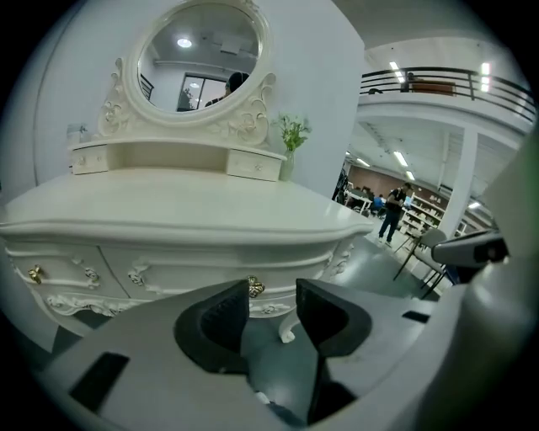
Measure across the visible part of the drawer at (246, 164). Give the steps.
True span ≈ 16.6 cm
Edge pixels: (227, 161), (279, 169)
Span in pixels = √((279 − 227)² + (169 − 161)²) = 53 px
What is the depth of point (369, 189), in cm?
462.1
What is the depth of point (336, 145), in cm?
64.3
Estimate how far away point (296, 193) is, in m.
0.337
